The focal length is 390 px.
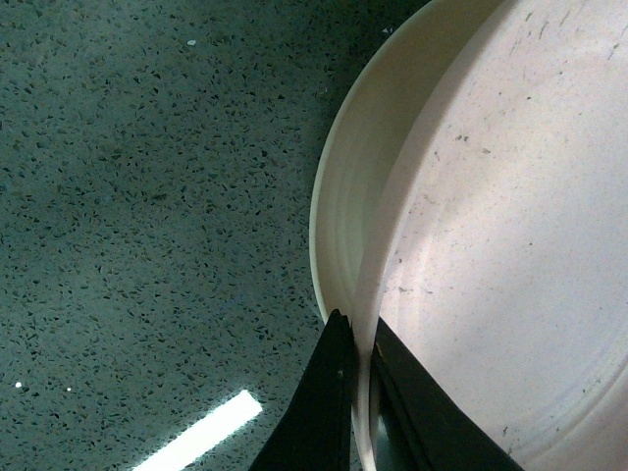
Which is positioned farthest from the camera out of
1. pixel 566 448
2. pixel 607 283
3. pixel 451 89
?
pixel 566 448

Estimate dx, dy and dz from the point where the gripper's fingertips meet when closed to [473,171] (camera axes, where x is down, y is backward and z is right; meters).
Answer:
(-0.040, -0.004, 0.034)

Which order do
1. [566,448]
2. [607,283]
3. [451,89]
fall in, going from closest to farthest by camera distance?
[451,89] → [607,283] → [566,448]

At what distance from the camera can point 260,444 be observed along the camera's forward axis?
202 millimetres

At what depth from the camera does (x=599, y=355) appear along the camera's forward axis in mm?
154

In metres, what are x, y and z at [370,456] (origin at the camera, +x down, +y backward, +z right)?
(0.047, -0.084, 0.012)

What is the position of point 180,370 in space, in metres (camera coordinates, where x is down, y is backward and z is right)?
(0.062, -0.189, -0.065)

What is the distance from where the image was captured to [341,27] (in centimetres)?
17.4

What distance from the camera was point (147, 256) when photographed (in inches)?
6.98

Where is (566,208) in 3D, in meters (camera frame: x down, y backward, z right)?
(-0.011, -0.125, 0.081)

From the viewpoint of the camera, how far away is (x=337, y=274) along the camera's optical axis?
6.96 inches

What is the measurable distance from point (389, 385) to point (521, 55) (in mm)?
82

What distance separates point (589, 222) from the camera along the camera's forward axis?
12.9 centimetres

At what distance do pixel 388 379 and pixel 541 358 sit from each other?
0.100 m

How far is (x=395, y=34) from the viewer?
174 mm

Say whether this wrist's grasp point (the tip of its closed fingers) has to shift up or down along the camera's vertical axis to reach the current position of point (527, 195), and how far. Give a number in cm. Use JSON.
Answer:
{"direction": "up", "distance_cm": 3.5}

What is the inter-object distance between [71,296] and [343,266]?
12.4cm

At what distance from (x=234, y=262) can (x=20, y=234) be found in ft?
0.301

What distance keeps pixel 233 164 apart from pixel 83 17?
0.083 metres

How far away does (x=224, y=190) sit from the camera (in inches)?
7.00

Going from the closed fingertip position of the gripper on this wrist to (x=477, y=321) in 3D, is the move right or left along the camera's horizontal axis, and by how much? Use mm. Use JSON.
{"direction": "right", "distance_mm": 44}

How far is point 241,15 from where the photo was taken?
0.549 feet

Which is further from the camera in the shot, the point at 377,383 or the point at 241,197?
the point at 241,197

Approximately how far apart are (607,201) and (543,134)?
3.8 cm

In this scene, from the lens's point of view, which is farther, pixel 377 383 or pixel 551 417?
pixel 551 417

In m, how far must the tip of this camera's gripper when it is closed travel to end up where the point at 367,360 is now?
0.021

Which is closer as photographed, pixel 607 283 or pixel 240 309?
pixel 607 283
